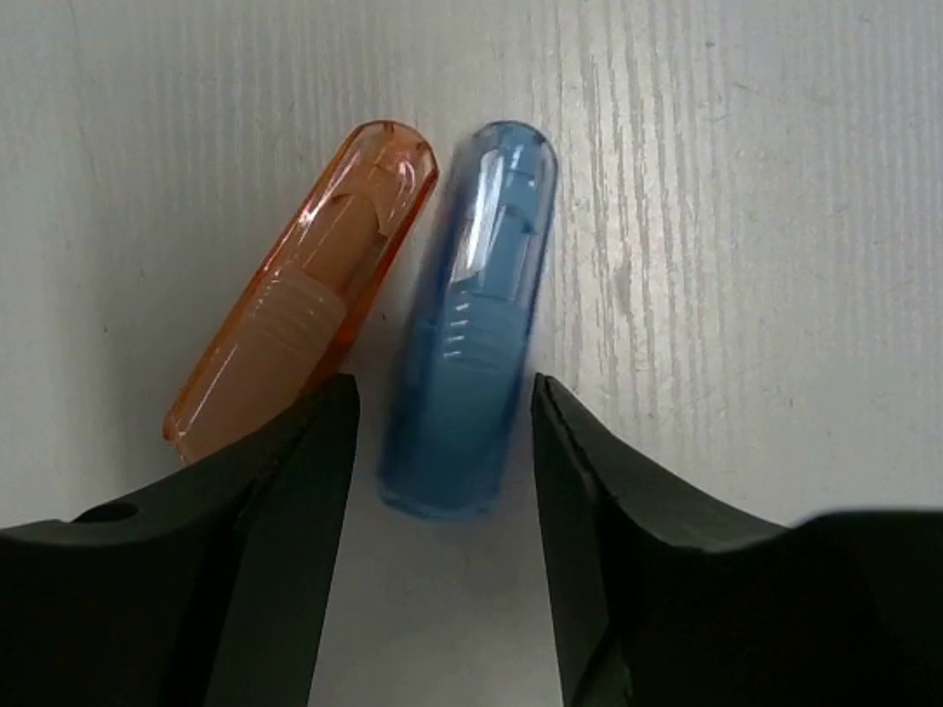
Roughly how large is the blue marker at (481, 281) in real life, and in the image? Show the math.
True size ≈ 8.7 cm
Edges: (431, 518), (516, 122)
Size in pixels = √((516 − 431)² + (518 − 122)²) = 405 px
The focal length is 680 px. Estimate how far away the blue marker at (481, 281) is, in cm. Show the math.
Depth = focal length × true size / size in pixels = 680 × 8.7 / 405 = 14.6 cm
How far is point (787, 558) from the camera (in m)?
0.04
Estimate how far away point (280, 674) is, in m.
0.09
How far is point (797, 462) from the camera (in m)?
0.16
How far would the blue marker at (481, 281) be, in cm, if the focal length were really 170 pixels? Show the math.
Depth = focal length × true size / size in pixels = 170 × 8.7 / 405 = 3.7 cm
